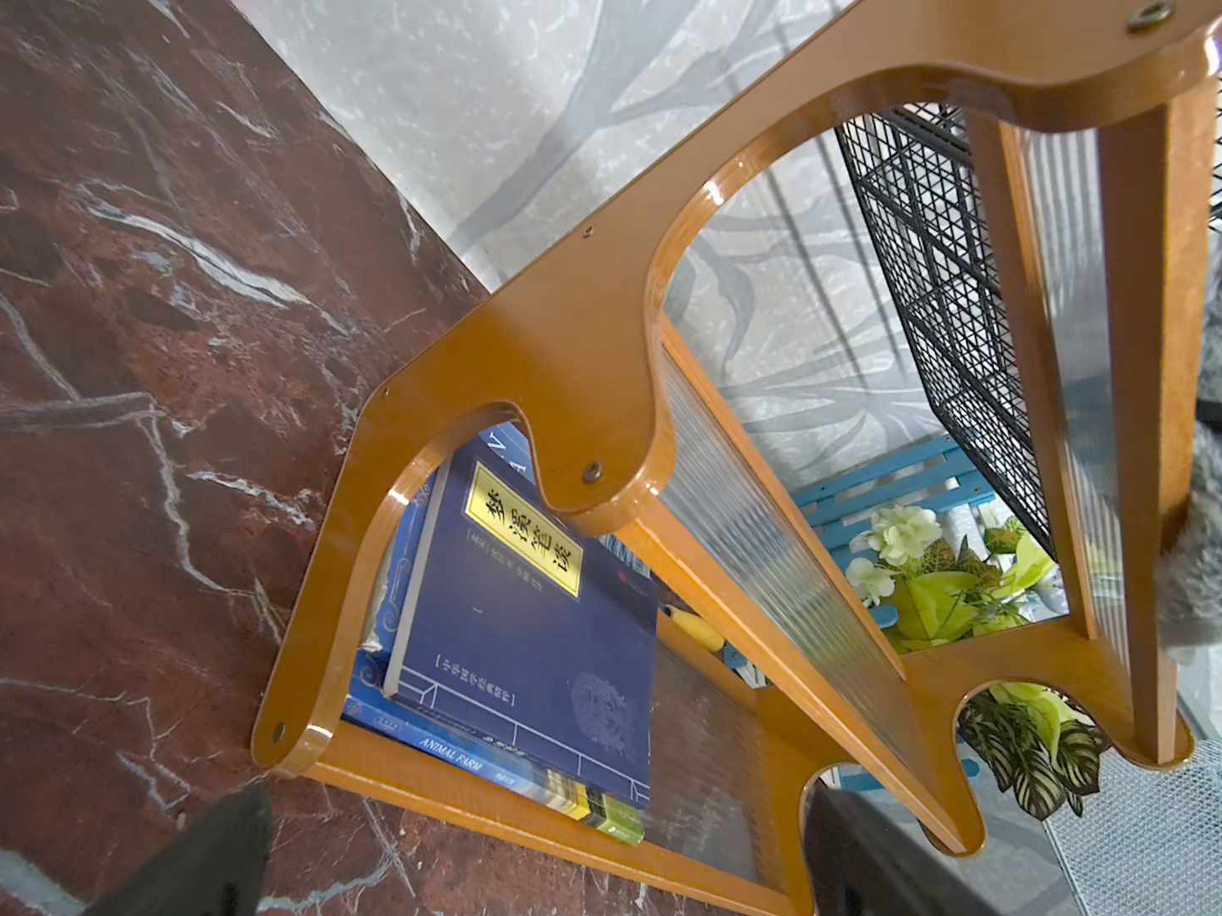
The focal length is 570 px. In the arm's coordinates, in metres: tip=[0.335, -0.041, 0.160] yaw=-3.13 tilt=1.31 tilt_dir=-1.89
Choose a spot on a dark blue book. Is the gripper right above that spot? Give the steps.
Dark blue book: at (526, 641)
Going straight down, the gripper lands at: (151, 897)
Gap right in the image ≈ 0.112 m
Gap up in the image ≈ 0.105 m
Image right, in the arm's axes = (cos(yaw), sin(yaw)) = (cos(-3.13), sin(-3.13)) = (-1.000, -0.012)
Image up, in the arm's axes = (-sin(yaw), cos(yaw)) = (0.012, -1.000)
Move = gap right · image right + gap up · image up = 0.112 · (-1.000, -0.012) + 0.105 · (0.012, -1.000) = (-0.111, -0.106) m
New position = tip + move = (0.335, -0.041) + (-0.111, -0.106) = (0.224, -0.147) m
Length of the move = √((-0.111)² + (-0.106)²) = 0.153 m
Lined up (within 0.02 m)? 0.153 ≥ 0.02, so no
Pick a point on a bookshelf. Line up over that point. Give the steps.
Bookshelf: at (1090, 96)
Going straight down, the gripper lands at: (151, 897)
Gap right in the image ≈ 0.020 m
Gap up in the image ≈ 0.110 m
Image right, in the arm's axes = (cos(yaw), sin(yaw)) = (cos(-3.13), sin(-3.13)) = (-1.000, -0.012)
Image up, in the arm's axes = (-sin(yaw), cos(yaw)) = (0.012, -1.000)
Move = gap right · image right + gap up · image up = 0.020 · (-1.000, -0.012) + 0.110 · (0.012, -1.000) = (-0.019, -0.110) m
New position = tip + move = (0.335, -0.041) + (-0.019, -0.110) = (0.316, -0.151) m
Length of the move = √((-0.019)² + (-0.110)²) = 0.112 m
Lined up to begin with (within 0.02 m)? 0.112 ≥ 0.02, so no
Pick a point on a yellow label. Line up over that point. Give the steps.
Yellow label: at (498, 508)
Going straight down, the gripper lands at: (151, 897)
Gap right in the image ≈ 0.081 m
Gap up in the image ≈ 0.160 m
Image right, in the arm's axes = (cos(yaw), sin(yaw)) = (cos(-3.13), sin(-3.13)) = (-1.000, -0.012)
Image up, in the arm's axes = (-sin(yaw), cos(yaw)) = (0.012, -1.000)
Move = gap right · image right + gap up · image up = 0.081 · (-1.000, -0.012) + 0.160 · (0.012, -1.000) = (-0.079, -0.161) m
New position = tip + move = (0.335, -0.041) + (-0.079, -0.161) = (0.256, -0.202) m
Length of the move = √((-0.079)² + (-0.161)²) = 0.179 m
Lined up to begin with (within 0.02 m)? 0.179 ≥ 0.02, so no
